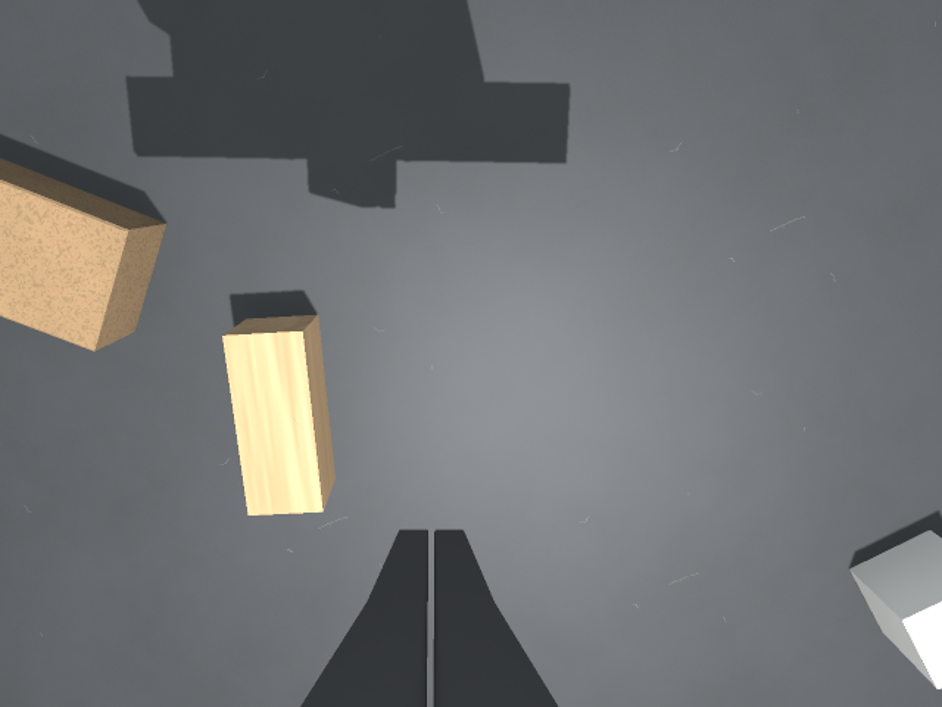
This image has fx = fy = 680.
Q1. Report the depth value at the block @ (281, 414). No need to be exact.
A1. 25 cm

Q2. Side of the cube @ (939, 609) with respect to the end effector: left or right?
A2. right

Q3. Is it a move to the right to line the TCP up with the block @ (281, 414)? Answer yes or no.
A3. no

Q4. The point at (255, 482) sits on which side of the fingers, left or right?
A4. left

